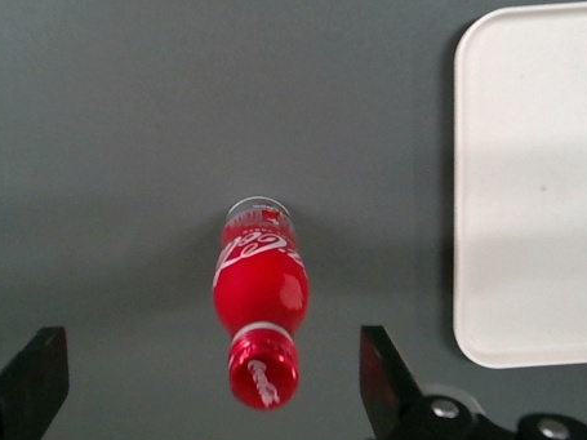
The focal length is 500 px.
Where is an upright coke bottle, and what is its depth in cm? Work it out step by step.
Location: (256, 300)
Edge pixels: (213, 303), (307, 303)
Size in pixels = 307 − 213 = 94 px
True size ≈ 4.8 cm
Depth = focal length × true size / size in pixels = 500 × 4.8 / 94 = 25.5 cm
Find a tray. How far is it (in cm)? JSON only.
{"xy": [556, 178], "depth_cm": 36.7}
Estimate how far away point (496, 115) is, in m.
0.36
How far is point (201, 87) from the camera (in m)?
0.36
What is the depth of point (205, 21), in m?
0.35
